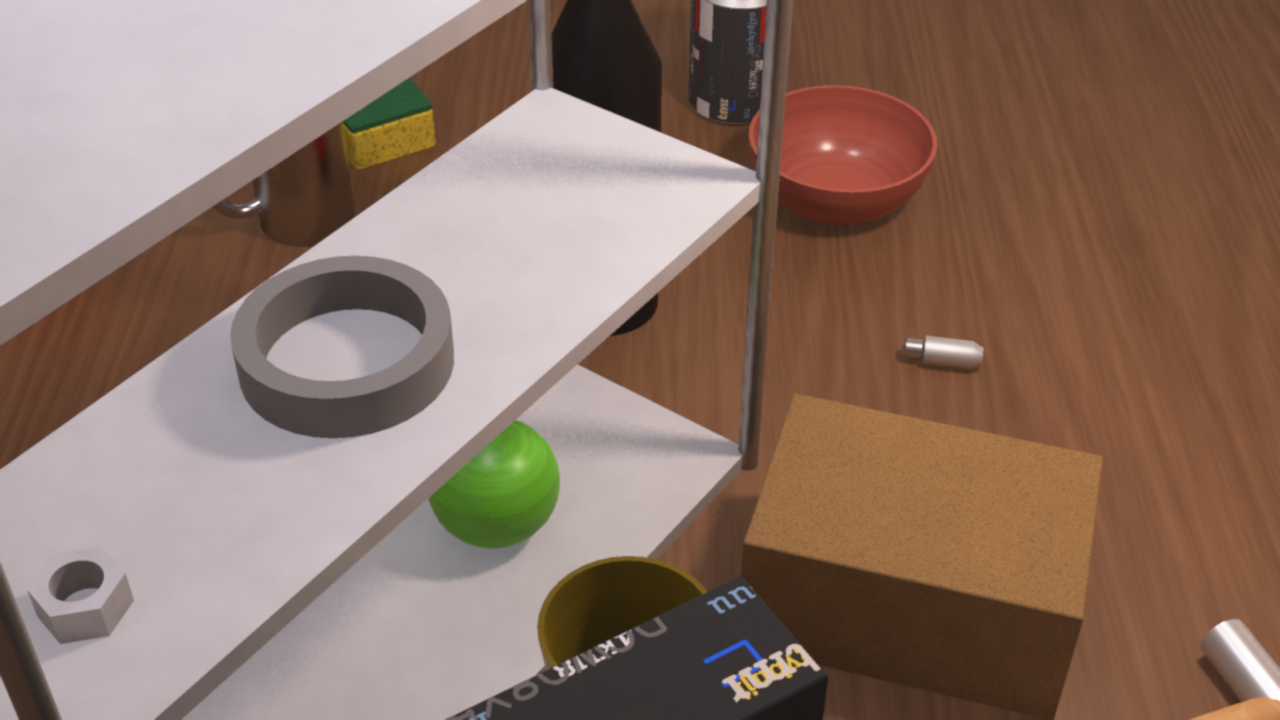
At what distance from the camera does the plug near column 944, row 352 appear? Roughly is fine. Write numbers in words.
Forty-two inches.
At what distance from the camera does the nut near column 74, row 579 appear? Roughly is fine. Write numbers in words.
Twenty-five inches.
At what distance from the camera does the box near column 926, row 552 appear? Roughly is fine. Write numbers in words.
Thirty-three inches.
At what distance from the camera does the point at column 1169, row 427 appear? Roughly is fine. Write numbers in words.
Forty-one inches.
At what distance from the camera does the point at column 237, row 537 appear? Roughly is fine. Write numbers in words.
Twenty-six inches.
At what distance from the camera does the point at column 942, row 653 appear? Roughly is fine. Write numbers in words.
Thirty-four inches.
